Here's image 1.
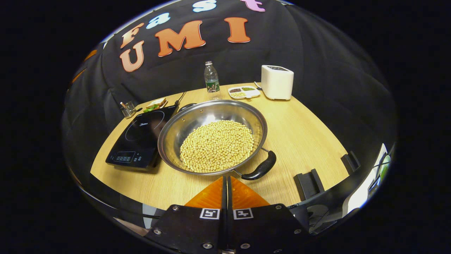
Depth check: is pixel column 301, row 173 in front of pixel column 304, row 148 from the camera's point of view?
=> Yep.
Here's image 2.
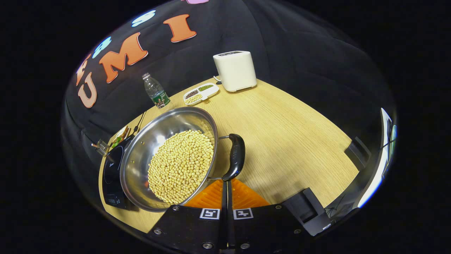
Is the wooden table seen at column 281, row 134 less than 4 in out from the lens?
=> Nope.
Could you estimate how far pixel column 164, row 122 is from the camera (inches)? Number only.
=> 11.0
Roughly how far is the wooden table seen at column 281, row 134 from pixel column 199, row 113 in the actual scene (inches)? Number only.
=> 7.2
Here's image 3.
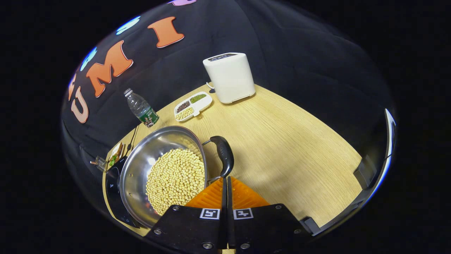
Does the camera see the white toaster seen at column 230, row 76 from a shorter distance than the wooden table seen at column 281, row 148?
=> Nope.
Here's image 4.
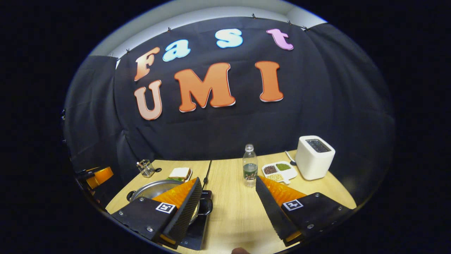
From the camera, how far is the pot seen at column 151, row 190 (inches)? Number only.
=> 12.6
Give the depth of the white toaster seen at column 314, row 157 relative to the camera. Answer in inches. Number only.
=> 12.5
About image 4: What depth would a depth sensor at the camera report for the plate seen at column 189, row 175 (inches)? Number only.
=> 20.5
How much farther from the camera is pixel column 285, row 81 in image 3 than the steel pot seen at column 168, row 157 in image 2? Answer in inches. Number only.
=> 12.4
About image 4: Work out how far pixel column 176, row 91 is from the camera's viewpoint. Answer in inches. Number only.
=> 24.0
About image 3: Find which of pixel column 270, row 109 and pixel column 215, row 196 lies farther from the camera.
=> pixel column 270, row 109
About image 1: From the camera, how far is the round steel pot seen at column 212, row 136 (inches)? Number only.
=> 11.6
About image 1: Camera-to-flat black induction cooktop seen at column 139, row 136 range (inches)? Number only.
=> 11.3
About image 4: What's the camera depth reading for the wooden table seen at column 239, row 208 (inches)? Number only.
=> 12.2
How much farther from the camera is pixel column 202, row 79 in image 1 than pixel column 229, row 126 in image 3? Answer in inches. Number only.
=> 17.7
